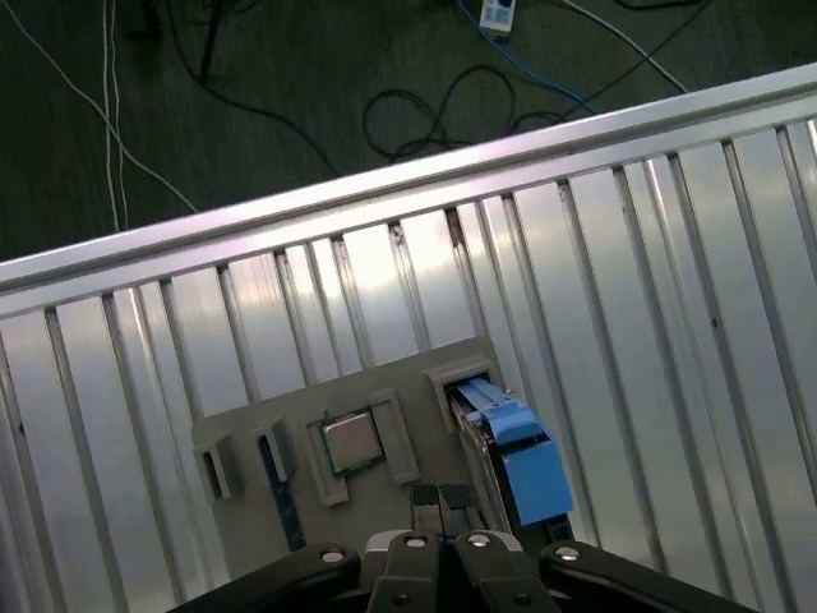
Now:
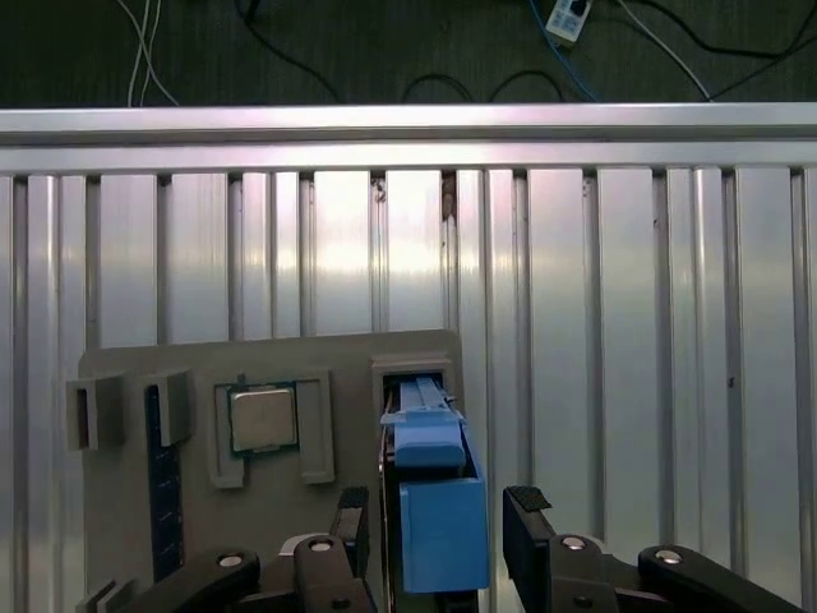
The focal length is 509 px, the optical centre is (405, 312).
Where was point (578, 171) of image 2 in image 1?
[553, 183]
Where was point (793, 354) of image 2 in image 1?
[758, 288]
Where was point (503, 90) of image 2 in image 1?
[454, 90]
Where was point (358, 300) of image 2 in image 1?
[402, 328]
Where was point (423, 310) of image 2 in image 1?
[455, 323]
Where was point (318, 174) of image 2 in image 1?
[346, 235]
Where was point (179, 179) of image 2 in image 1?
[234, 265]
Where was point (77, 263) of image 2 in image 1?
[168, 351]
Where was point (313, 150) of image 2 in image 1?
[335, 215]
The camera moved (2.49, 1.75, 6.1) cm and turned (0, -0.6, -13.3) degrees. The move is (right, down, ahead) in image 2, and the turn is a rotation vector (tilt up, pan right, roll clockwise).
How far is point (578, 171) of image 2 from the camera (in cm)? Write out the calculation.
In image 1: (553, 183)
Lens distortion: small
Without the rotation = (553, 183) rotated by (0, 0.6, 13.3) degrees = (585, 221)
Parallax in y = 221 - 171 = 50 px
Pixels from centre = 221 - 312 = -91 px
Depth = (focal length × move down - pixels from centre × move ahead) / parallax = (509 × 1.75 - (-91) × 6.1) / 50 = (890.75 - (-555.1)) / 50 = 1445.85 / 50 = 28.9 cm
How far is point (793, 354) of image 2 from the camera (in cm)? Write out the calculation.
In image 1: (758, 288)
Lens distortion: small
Without the rotation = (758, 288) rotated by (0, 0.6, 13.3) degrees = (762, 371)
Parallax in x = 762 - 793 = -31 px
Pixels from centre = 762 - 405 = 357 px
Depth = (focal length × move right - pixels from centre × move ahead) / parallax = (509 × 2.49 - 357 × 6.1) / (-31) = (1267.41 - 2177.7) / (-31) = -910.29 / (-31) = 29.4 cm
